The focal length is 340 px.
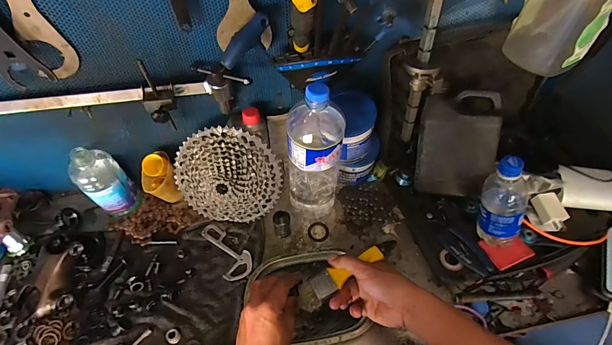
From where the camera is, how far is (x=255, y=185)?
62.1cm

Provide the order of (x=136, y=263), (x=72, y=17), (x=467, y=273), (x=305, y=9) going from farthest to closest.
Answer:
(x=136, y=263)
(x=467, y=273)
(x=72, y=17)
(x=305, y=9)

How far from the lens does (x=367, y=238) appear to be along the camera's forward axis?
66.2 centimetres

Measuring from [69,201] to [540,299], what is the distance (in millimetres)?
902

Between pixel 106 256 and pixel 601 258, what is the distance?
2.945 feet

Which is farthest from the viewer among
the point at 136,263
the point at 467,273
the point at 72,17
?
the point at 136,263

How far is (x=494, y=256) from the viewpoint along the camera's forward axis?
0.563m

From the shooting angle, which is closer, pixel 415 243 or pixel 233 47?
pixel 233 47

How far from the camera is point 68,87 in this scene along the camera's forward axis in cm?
50.1

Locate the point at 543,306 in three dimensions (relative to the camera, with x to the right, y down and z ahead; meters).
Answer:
(0.402, 0.227, 0.573)

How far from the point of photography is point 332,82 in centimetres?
59.1

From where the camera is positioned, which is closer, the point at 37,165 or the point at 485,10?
the point at 485,10

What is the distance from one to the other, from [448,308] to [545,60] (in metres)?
0.301

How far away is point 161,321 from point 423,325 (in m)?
0.413

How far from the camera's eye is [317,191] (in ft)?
2.221

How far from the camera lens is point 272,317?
429 millimetres

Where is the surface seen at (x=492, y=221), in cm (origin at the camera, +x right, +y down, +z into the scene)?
(29.6, 7.8, 53.6)

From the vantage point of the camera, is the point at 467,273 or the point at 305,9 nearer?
the point at 305,9

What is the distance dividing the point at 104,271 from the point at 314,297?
0.396 meters

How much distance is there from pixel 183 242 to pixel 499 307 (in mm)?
574

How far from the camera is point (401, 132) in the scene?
25.54 inches

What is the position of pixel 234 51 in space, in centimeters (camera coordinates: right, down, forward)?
(-9.4, -16.0, 44.6)

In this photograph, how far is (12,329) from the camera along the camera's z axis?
56.1cm
